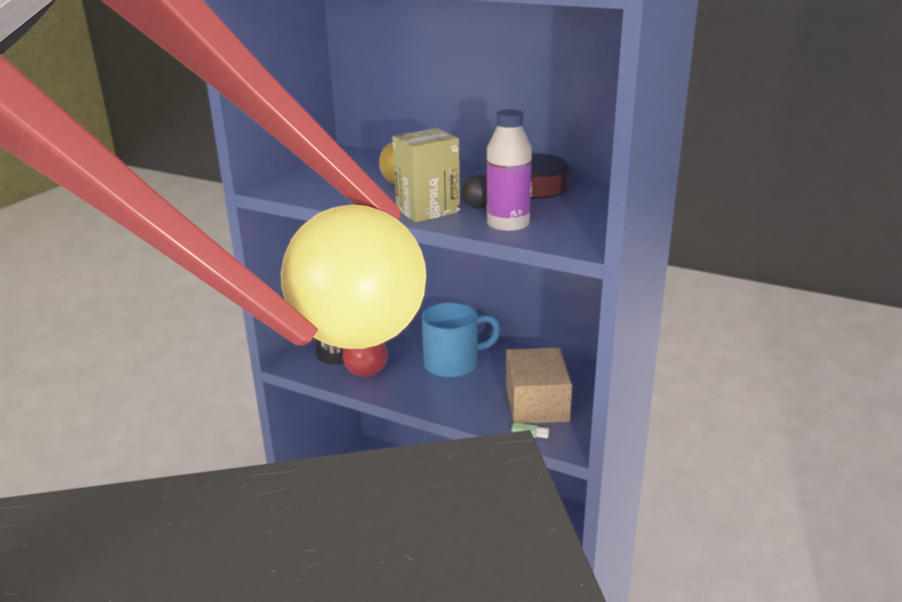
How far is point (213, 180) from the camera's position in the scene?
364.6 centimetres

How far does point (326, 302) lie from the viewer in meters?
0.228

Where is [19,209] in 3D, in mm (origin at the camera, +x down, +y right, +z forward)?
(-375, -1773, 3396)

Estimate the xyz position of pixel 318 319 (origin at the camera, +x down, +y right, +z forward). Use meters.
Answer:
(0.005, -0.037, 0.232)

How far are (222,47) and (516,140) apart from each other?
716 millimetres

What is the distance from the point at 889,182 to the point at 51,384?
7.964ft

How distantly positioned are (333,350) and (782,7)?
1799mm

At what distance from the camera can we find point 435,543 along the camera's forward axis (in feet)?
1.886

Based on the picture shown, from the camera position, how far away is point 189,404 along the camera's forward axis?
2.152 meters

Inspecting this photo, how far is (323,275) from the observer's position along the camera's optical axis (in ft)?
0.743

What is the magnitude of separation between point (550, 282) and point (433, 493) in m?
0.634

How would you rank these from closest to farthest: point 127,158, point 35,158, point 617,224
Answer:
point 35,158 → point 617,224 → point 127,158

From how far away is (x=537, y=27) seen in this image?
105.4cm

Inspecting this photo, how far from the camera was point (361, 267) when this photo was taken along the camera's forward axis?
0.742 feet

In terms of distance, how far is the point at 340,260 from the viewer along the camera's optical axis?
226mm

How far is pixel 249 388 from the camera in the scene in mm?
2210

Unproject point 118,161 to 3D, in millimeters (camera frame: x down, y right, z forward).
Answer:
(-36, -85, 211)

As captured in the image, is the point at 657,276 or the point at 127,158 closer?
the point at 657,276

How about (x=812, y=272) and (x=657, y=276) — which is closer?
(x=657, y=276)

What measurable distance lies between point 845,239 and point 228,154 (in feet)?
6.812

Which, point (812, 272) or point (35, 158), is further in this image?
point (812, 272)

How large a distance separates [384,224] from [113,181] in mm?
72

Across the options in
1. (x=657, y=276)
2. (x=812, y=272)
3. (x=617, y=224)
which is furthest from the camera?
(x=812, y=272)
